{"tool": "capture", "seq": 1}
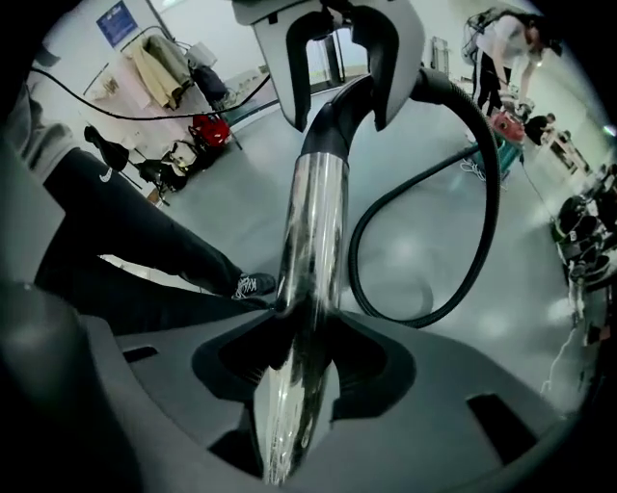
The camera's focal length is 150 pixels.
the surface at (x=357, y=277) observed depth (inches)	22
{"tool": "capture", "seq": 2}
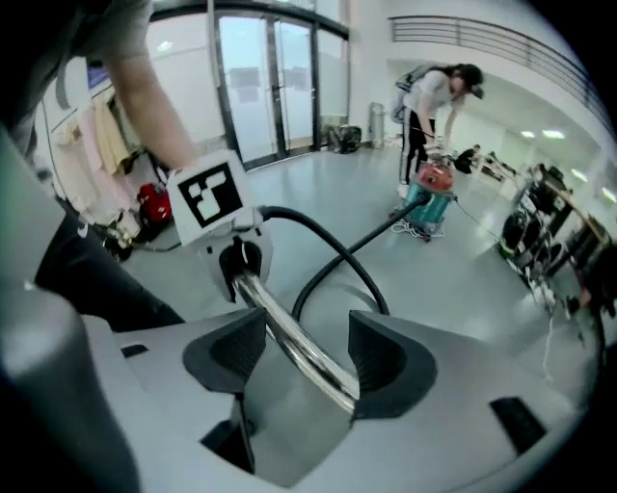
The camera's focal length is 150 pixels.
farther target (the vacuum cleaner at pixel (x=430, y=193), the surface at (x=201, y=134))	surface at (x=201, y=134)
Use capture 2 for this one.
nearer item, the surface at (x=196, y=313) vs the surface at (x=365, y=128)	surface at (x=196, y=313)
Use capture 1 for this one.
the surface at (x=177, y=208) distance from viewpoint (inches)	47
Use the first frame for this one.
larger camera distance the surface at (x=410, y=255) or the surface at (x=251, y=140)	surface at (x=251, y=140)
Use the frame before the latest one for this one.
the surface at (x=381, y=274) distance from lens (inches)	21
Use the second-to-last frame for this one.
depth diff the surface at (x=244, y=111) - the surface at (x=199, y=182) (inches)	15
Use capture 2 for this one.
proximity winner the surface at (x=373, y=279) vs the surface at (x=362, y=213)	surface at (x=373, y=279)
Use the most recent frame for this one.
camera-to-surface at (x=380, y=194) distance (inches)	53
